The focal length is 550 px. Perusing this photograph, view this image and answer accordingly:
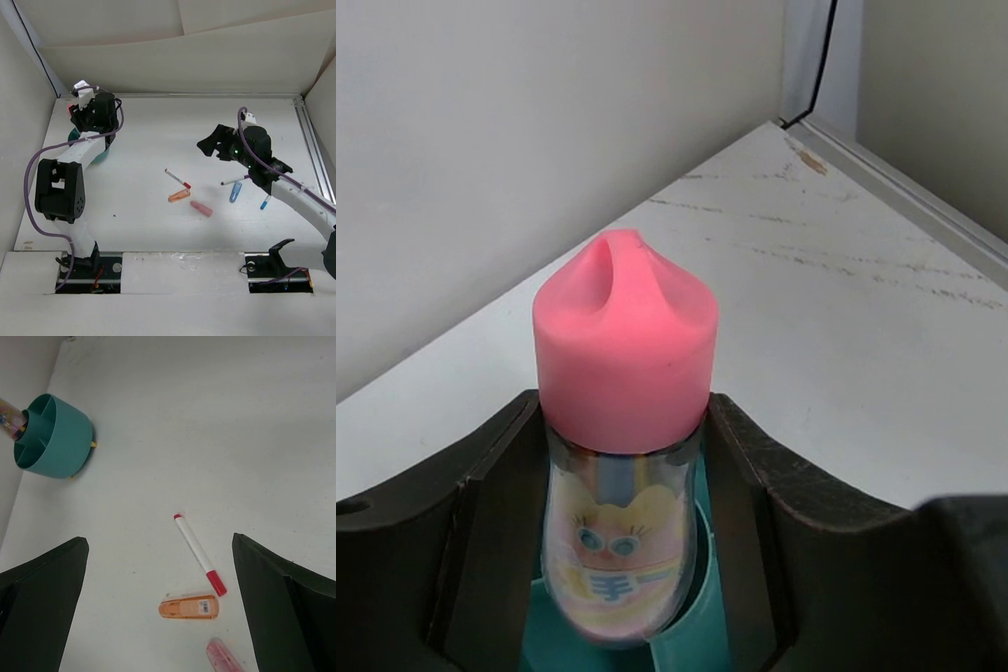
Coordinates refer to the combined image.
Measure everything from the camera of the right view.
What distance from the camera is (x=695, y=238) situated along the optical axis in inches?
16.11

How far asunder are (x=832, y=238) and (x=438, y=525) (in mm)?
377

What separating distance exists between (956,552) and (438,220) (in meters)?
0.361

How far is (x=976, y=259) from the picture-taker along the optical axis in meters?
0.393

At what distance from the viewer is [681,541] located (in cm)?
15.7

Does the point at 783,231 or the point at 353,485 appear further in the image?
the point at 783,231

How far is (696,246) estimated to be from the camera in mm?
406

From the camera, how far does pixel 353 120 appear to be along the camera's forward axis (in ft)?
0.900

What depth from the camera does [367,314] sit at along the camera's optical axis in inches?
13.80

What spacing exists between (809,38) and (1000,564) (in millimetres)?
513

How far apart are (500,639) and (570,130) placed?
33.5cm

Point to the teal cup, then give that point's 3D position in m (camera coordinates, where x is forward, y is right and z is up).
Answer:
(689, 619), at (0.182, 0.006, -0.095)

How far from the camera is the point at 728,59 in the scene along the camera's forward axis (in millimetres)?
419

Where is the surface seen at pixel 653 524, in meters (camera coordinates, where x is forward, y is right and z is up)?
(0.142, -0.005, -0.049)

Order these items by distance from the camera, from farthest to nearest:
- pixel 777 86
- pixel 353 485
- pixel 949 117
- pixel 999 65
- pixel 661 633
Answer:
pixel 777 86, pixel 949 117, pixel 999 65, pixel 353 485, pixel 661 633

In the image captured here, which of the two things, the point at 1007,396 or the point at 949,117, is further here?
the point at 949,117

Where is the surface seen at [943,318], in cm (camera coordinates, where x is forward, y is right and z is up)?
(36.6, 17.8, 1.1)

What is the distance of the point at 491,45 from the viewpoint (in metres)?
0.297
